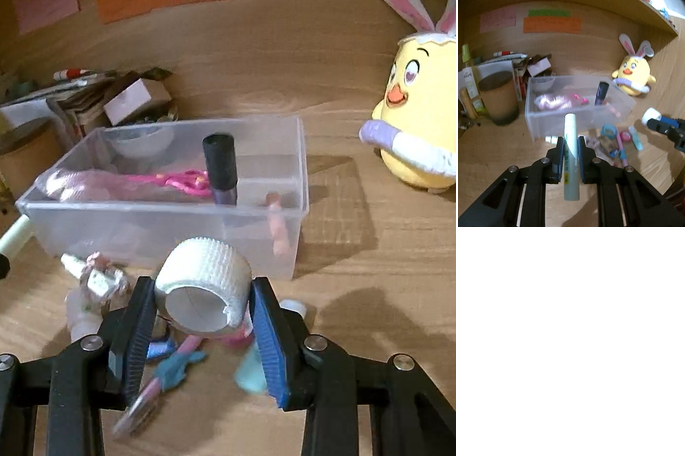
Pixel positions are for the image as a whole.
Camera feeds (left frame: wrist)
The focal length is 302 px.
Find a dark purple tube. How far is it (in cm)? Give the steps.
Position in the image: (221, 169)
Endpoints: (206, 170), (236, 167)
Size in pixels = √((236 − 206)² + (170 − 167)²) = 30 px
Actual size ≈ 2.4 cm
Distance = focal length × actual size / size in pixels = 302 × 2.4 / 30 = 24.2 cm
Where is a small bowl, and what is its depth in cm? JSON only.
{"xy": [143, 142], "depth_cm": 36.3}
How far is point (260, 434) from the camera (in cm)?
14.0
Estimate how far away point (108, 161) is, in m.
0.389
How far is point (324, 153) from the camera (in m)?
0.371
